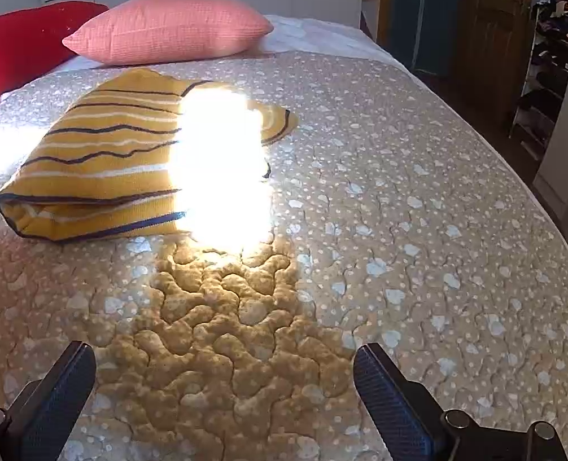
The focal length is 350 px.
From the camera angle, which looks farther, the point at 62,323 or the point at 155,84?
the point at 155,84

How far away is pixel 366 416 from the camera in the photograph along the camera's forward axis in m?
0.16

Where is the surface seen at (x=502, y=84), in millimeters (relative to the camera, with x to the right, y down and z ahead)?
(1608, -1038, 1966)

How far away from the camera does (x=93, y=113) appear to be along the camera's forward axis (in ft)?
0.89

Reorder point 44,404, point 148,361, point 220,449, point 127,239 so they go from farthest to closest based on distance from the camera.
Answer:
point 127,239, point 148,361, point 220,449, point 44,404

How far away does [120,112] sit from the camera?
0.893ft

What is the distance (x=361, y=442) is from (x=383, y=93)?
1.690 feet

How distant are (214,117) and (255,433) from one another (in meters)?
0.24

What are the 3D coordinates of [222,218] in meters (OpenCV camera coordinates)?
(-0.045, -0.009, 0.254)

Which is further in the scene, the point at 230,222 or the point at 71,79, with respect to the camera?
the point at 71,79

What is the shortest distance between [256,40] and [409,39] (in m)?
2.79

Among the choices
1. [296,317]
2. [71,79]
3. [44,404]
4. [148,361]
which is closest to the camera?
[44,404]

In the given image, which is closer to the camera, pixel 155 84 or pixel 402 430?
pixel 402 430

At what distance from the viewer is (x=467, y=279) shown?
0.23m

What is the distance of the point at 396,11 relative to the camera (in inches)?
98.39

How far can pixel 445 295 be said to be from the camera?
0.22m

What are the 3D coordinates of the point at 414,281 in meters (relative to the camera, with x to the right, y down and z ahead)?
(0.091, 0.034, 0.227)

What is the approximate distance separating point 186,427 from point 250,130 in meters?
0.26

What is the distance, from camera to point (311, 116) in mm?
429

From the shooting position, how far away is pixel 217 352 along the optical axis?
179 millimetres

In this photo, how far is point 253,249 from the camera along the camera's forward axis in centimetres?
23.8

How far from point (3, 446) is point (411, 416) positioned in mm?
98

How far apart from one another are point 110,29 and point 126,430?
2.220ft
